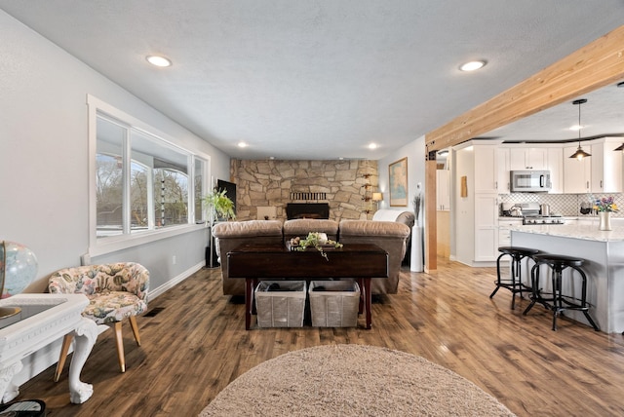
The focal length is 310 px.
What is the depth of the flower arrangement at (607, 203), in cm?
312.0
